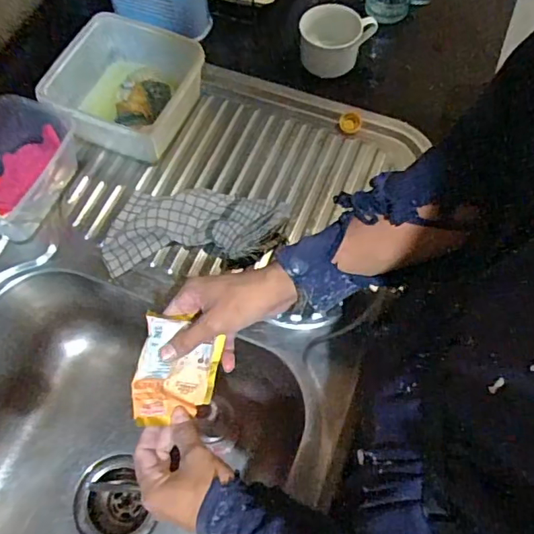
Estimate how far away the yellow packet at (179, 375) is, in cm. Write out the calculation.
Edge pixels: (152, 312), (152, 426)
Actual size ≈ 11.5 cm
Apparent size = 426 - 312 = 114 px
Focal length ≈ 510 px
Distance = focal length × actual size / apparent size = 510 × 11.5 / 114 = 51.4 cm
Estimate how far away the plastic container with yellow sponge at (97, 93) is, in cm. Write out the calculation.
Edge pixels: (57, 58), (192, 109)
Actual size ≈ 19.4 cm
Apparent size = √((192 - 57)² + (109 - 58)²) = 144 px
Distance = focal length × actual size / apparent size = 510 × 19.4 / 144 = 68.7 cm
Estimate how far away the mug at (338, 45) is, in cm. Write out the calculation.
Edge pixels: (298, 28), (378, 28)
Actual size ≈ 11.3 cm
Apparent size = 378 - 298 = 80 px
Distance = focal length × actual size / apparent size = 510 × 11.3 / 80 = 72.0 cm
